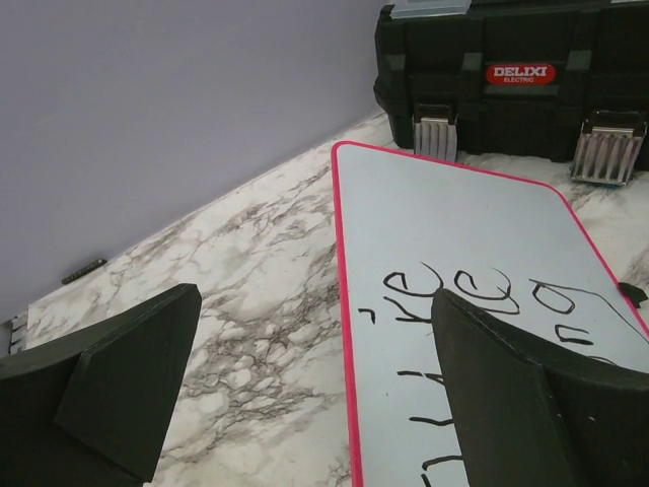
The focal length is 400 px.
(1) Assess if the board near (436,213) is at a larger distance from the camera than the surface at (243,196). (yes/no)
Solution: no
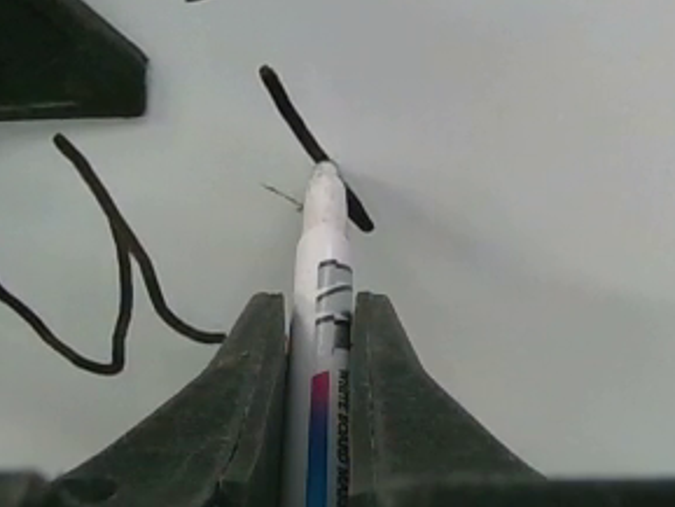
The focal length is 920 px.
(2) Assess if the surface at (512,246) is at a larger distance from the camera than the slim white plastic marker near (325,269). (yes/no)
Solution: yes
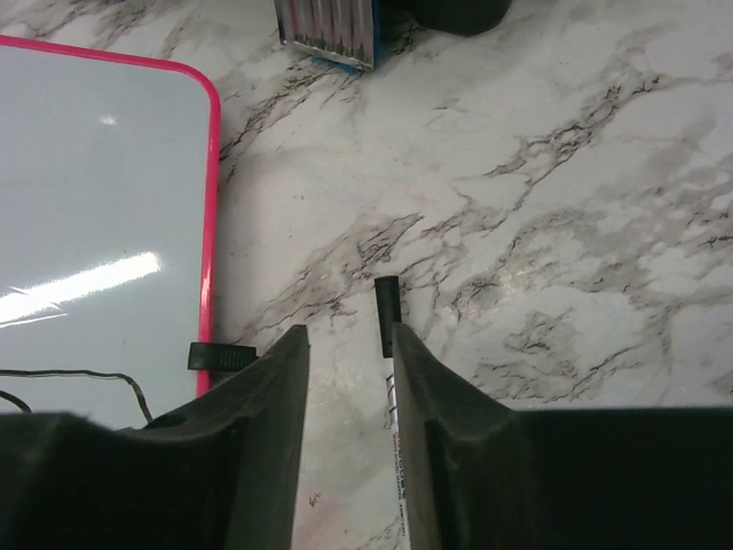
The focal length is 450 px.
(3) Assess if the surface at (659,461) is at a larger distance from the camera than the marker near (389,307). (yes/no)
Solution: no
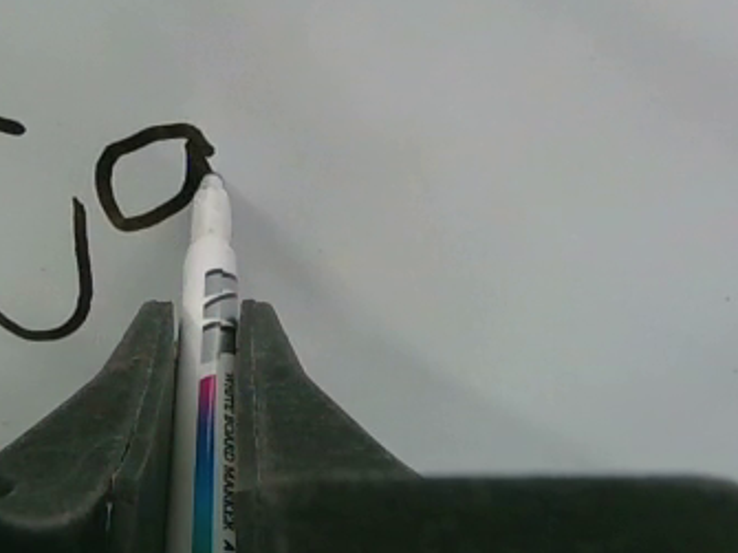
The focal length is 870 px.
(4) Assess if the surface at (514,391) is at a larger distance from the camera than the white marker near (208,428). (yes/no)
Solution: yes
